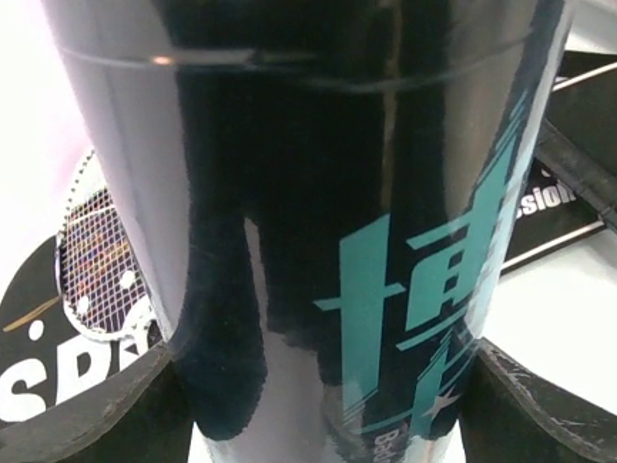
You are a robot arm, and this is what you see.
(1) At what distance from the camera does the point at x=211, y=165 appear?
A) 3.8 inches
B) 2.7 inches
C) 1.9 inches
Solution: B
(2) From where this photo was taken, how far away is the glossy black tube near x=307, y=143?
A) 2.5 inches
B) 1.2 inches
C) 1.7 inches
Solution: A
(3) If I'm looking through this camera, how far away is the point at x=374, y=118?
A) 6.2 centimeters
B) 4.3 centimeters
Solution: A
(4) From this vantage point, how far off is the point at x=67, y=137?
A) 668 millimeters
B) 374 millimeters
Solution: A
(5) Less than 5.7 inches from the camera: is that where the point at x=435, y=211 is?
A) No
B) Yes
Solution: B
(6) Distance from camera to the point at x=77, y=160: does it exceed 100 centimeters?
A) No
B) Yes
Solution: A
